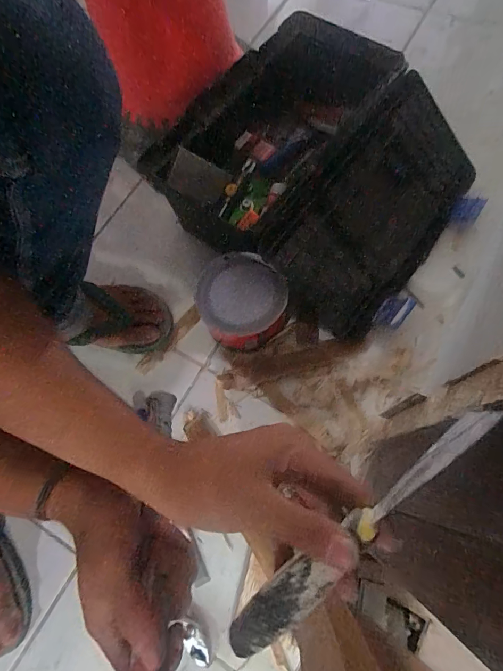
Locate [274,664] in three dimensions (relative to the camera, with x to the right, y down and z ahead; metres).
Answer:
(0.028, 0.395, 0.432)

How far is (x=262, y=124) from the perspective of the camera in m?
0.623

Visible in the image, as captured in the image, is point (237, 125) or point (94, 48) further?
point (237, 125)

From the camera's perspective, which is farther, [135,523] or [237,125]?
[237,125]

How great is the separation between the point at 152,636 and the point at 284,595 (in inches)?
3.64

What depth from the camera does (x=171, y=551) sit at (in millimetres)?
261

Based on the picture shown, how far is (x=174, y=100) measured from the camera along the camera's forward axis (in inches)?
23.76

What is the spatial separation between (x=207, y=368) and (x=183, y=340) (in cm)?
5.7

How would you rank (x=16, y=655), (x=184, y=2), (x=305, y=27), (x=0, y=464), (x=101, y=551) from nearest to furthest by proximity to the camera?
(x=101, y=551) → (x=0, y=464) → (x=16, y=655) → (x=184, y=2) → (x=305, y=27)

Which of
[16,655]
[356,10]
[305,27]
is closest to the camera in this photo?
[16,655]

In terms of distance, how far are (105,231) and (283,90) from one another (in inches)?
14.88

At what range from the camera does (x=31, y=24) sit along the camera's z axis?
26.3cm

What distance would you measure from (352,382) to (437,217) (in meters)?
0.307

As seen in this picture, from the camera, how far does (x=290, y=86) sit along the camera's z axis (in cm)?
60.7

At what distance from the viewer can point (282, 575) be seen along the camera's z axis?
0.202 meters

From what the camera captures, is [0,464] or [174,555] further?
[0,464]

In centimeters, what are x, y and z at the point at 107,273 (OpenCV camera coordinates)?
(-24.2, -10.3, 63.4)

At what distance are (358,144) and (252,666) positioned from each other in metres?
0.750

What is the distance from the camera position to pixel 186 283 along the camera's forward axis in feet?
2.048

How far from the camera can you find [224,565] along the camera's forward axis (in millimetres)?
469

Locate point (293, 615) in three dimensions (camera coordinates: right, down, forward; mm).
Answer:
(22, 149, 192)

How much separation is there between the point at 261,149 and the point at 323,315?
0.313 m

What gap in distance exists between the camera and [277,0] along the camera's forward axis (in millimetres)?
933
